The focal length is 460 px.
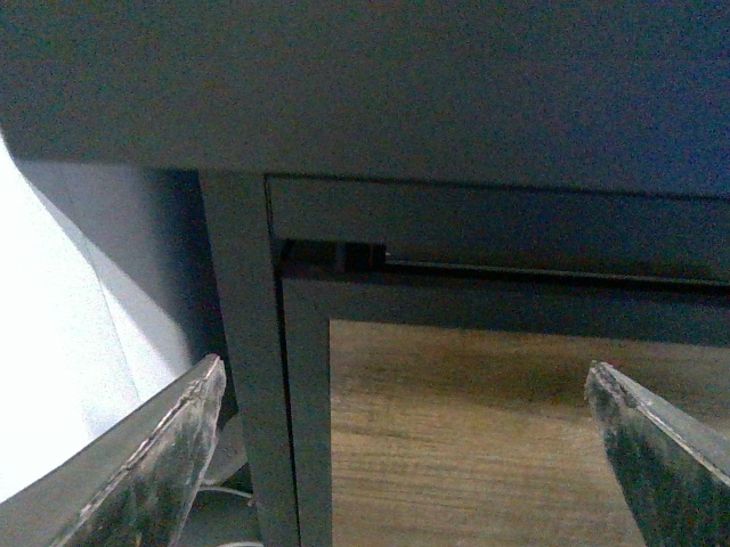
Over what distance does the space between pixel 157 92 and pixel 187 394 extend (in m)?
0.13

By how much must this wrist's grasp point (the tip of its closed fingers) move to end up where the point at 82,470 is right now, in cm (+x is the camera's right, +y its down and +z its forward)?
(-5.0, 0.7, -3.6)

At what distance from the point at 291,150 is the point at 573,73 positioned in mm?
105

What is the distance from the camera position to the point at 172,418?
3.08 inches

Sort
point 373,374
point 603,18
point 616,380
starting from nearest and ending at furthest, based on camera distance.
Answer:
point 616,380, point 603,18, point 373,374

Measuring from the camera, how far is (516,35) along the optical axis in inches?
5.96

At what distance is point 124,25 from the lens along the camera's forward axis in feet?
0.52

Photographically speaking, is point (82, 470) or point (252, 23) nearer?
point (82, 470)

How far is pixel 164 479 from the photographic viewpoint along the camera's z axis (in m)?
0.08

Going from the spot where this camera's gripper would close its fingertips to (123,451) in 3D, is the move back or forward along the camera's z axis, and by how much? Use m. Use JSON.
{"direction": "back", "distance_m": 0.032}

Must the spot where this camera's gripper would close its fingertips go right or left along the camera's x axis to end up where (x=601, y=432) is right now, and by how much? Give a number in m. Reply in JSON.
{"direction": "right", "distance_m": 0.041}

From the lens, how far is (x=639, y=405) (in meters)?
0.08

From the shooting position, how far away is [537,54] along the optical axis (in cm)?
15.3

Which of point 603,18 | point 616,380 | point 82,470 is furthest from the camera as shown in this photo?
point 603,18

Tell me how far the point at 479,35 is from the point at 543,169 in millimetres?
54

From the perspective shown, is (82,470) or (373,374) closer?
(82,470)

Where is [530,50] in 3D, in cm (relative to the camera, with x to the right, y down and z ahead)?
(5.7, -7.7, 15.3)

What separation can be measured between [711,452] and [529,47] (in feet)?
0.44

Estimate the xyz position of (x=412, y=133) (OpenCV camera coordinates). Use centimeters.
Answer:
(1.8, -5.4, 16.9)

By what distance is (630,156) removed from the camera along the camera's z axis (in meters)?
0.17

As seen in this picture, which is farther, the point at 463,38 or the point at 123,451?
the point at 463,38

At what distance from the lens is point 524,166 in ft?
0.57

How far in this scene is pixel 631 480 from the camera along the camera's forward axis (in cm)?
8.6

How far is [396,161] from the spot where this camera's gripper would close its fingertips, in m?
0.10

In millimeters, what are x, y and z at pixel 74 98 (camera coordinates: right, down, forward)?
(-110, -68, 170)

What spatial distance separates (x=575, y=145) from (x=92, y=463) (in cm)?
17.3

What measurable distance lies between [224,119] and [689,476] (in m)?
0.17
